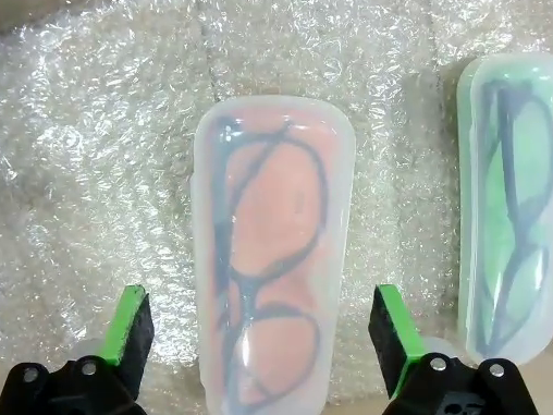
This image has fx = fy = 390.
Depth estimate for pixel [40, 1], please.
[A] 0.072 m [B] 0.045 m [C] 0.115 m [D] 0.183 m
C
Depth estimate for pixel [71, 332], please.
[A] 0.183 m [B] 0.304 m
A
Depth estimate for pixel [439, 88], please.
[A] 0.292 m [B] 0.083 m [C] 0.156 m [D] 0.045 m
C
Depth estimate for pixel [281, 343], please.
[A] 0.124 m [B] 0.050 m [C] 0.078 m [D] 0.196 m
D
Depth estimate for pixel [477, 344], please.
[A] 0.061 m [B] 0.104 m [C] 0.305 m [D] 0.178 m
D
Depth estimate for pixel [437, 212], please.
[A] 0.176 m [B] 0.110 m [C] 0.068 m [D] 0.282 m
A
